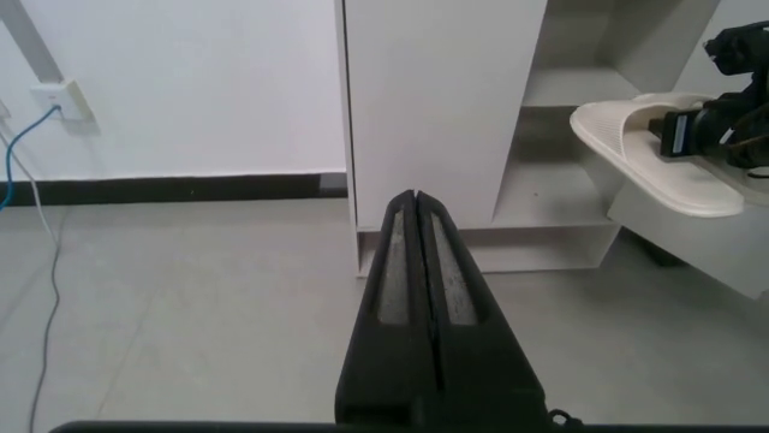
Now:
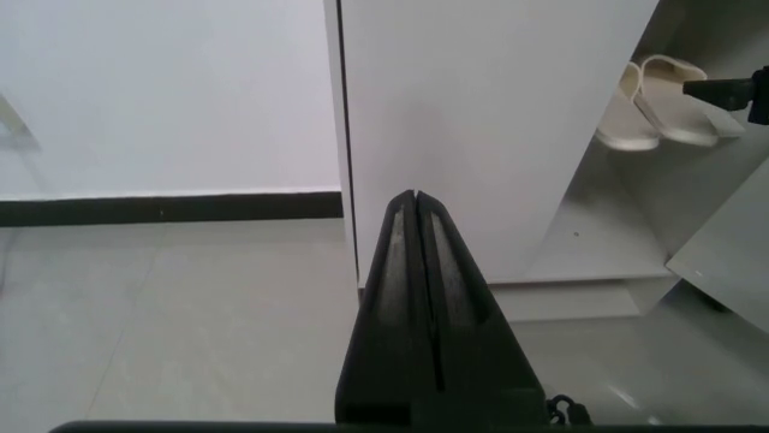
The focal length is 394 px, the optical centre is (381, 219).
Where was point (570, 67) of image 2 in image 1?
[499, 42]
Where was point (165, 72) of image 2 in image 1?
[208, 70]
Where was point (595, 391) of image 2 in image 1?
[555, 323]
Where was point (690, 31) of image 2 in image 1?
[607, 35]
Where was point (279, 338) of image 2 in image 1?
[292, 285]
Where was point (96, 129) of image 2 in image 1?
[148, 117]
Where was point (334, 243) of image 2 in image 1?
[337, 215]
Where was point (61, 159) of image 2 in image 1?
[116, 143]
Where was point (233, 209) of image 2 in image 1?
[253, 188]
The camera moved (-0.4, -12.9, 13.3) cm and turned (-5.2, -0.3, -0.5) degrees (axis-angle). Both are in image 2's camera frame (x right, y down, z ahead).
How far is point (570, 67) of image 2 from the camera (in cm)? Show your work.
In image 1: (499, 42)
Lens distortion: small
Without the rotation = (499, 42) rotated by (5.2, 0.3, 0.5) degrees = (509, -2)
Disparity in y = -2 - 67 = -69 px
Pixels from centre = -2 - 219 = -221 px
Depth = (focal length * move down - pixels from centre * move ahead) / disparity = (394 * (-12.9) - (-221) * 13.3) / (-69) = (-5082.6 - (-2939.3)) / (-69) = -2143.3 / (-69) = 31.1 cm
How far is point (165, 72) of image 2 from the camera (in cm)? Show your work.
In image 1: (208, 70)
Lens distortion: small
Without the rotation = (208, 70) rotated by (5.2, 0.3, 0.5) degrees = (205, 26)
Disparity in y = 26 - 72 = -46 px
Pixels from centre = 26 - 219 = -193 px
Depth = (focal length * move down - pixels from centre * move ahead) / disparity = (394 * (-12.9) - (-193) * 13.3) / (-46) = (-5082.6 - (-2566.9)) / (-46) = -2515.7 / (-46) = 54.7 cm
